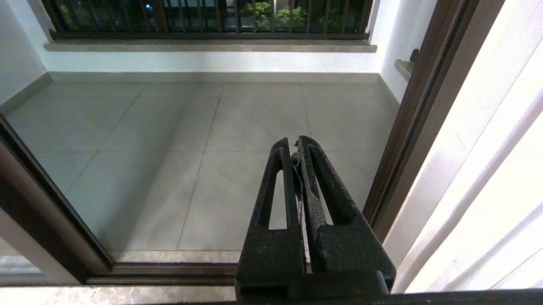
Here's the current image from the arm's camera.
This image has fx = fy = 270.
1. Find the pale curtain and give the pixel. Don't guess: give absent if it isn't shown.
<488, 169>
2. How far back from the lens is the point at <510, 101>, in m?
Looks like 0.341 m.
